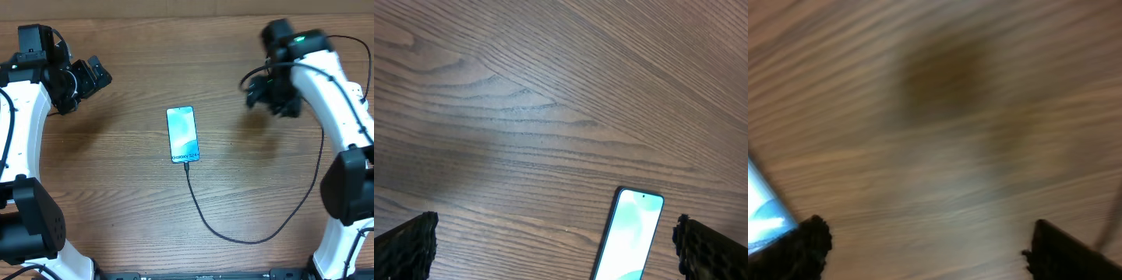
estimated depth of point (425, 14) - 197mm
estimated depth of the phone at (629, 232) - 308mm
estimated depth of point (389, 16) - 187mm
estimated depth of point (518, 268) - 261mm
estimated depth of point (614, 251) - 302mm
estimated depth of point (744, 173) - 414mm
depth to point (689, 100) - 336mm
